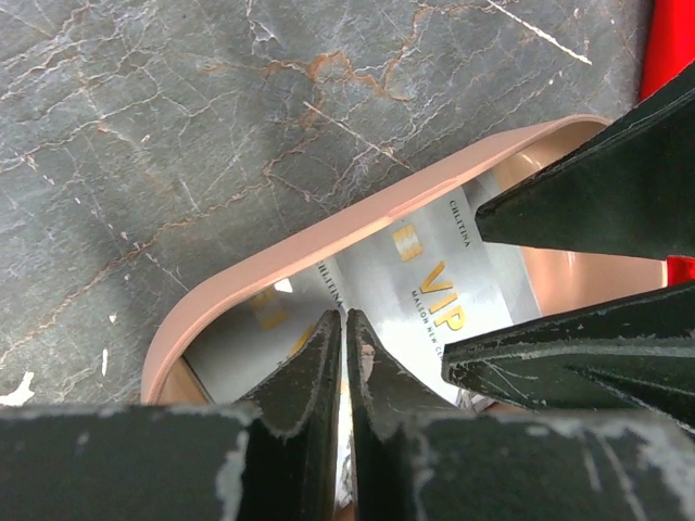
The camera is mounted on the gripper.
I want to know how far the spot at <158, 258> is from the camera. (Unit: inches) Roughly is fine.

6 in

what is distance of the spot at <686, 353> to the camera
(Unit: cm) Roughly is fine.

8 cm

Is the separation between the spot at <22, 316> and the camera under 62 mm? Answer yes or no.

no

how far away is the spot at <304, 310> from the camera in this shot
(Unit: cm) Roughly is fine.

15 cm

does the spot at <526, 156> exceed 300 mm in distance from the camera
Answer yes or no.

no

